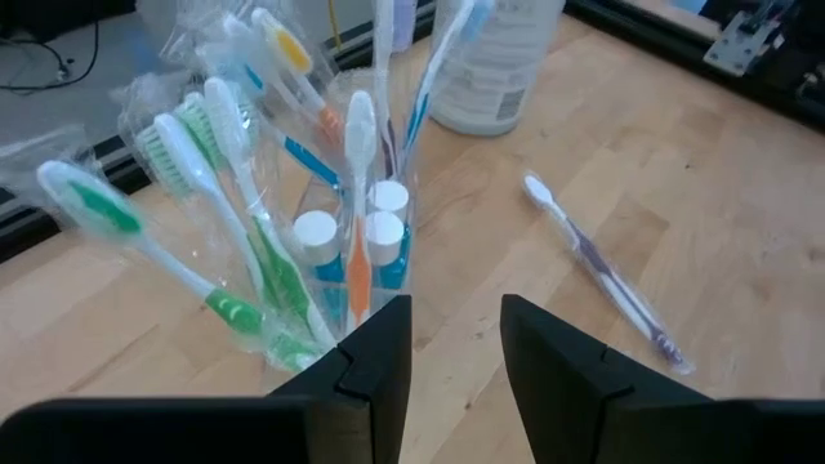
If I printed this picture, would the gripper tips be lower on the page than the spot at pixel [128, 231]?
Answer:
Yes.
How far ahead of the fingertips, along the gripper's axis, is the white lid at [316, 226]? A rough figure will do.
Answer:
In the pointing direction, the distance still to close between the jaws and the white lid at [316, 226] is 0.11 m.
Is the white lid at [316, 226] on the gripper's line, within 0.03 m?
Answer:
No.
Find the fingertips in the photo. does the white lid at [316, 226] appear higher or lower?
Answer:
The white lid at [316, 226] is higher in the photo.
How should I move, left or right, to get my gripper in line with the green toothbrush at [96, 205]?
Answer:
The green toothbrush at [96, 205] lies to the gripper's left.
